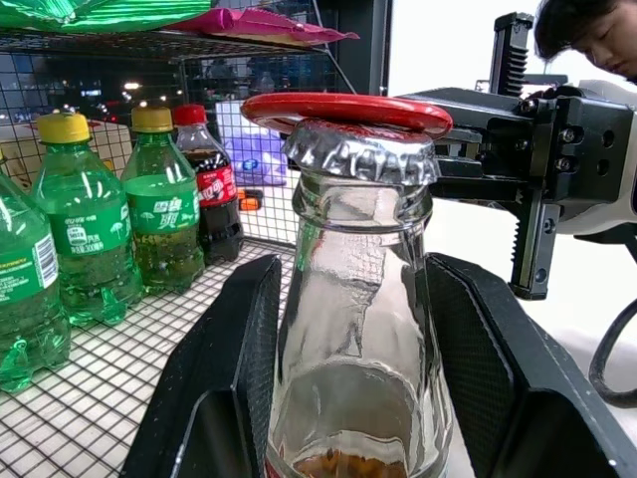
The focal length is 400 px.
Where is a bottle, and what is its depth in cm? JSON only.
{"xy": [81, 196], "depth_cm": 26.8}
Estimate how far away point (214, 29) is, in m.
0.209
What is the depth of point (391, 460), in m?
0.094
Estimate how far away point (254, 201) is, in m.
0.560
